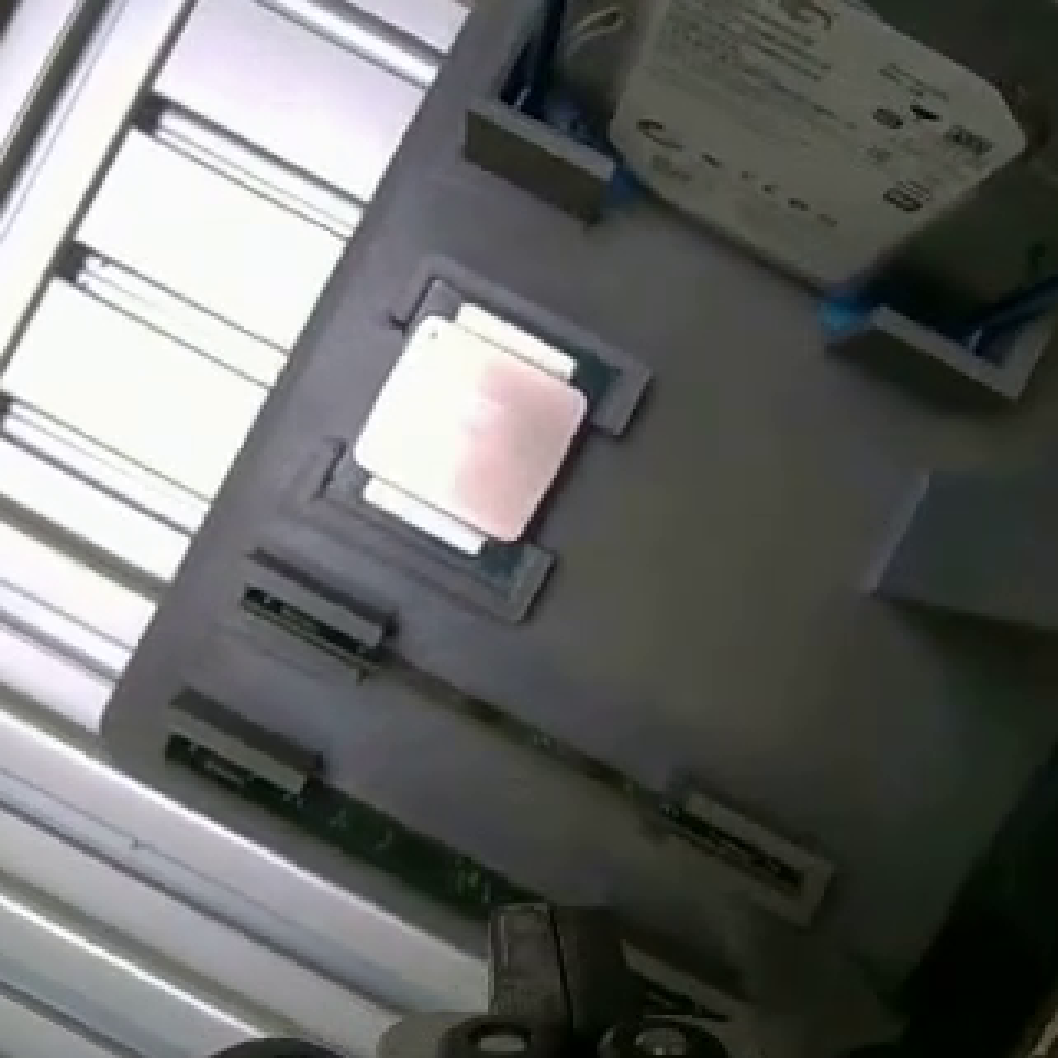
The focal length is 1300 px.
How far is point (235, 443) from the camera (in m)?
0.31
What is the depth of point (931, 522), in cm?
28.5
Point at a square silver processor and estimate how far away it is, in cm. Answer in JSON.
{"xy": [479, 410], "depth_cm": 28.4}
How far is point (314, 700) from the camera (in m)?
0.30
